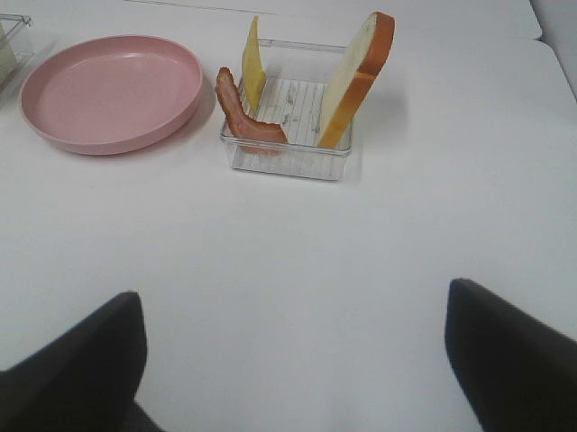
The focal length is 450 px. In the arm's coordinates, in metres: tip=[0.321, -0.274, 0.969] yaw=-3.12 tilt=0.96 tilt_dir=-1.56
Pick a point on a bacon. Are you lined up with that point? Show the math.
Bacon: pixel (243, 126)
Spot straight below the gripper: below the picture
Gap right in the picture ≈ -0.036 m
Gap up in the picture ≈ 0.284 m
Picture right, in the arm's axes = (cos(yaw), sin(yaw)) = (cos(-3.12), sin(-3.12)) = (-1.000, -0.022)
Picture up, in the arm's axes = (-sin(yaw), cos(yaw)) = (0.022, -1.000)
Move = gap right × picture right + gap up × picture up = -0.036 × (-1.000, -0.022) + 0.284 × (0.022, -1.000) = (0.042, -0.283) m
New position = tip + move = (0.321, -0.274) + (0.042, -0.283) = (0.363, -0.557) m
Length of the move = √(0.042² + (-0.283)²) = 0.286 m
Lined up (within 0.02 m)? 0.286 ≥ 0.02, so no
